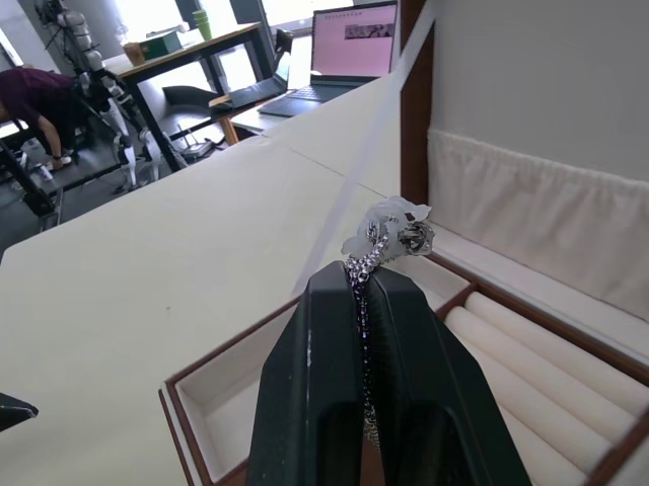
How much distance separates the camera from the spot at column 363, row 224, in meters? 0.104 m
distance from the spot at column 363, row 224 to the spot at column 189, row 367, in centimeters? 14.2 cm
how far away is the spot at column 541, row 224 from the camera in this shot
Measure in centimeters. 18.8 cm
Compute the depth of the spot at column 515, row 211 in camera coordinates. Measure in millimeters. 198 mm
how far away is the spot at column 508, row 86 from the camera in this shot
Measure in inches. 7.1 in
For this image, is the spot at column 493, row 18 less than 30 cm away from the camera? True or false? true
